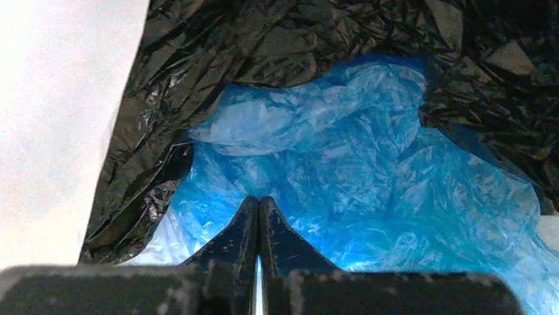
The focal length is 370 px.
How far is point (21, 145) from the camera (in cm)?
23.5
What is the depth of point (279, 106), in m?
0.158
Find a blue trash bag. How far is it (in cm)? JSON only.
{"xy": [394, 201], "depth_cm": 15.2}
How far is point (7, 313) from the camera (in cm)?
3.2
